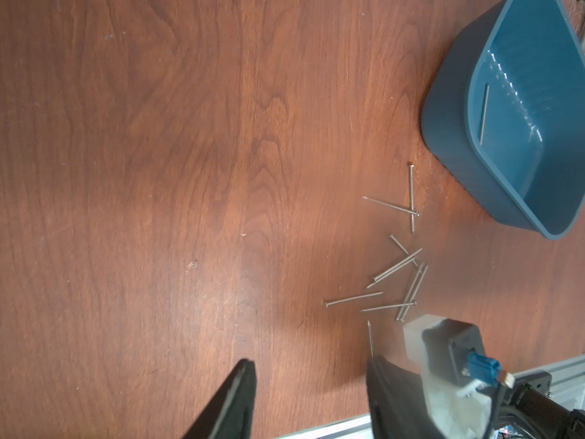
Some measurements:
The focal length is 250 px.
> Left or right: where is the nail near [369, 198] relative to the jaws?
Right
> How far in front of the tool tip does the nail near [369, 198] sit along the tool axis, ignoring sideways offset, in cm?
About 17.6 cm
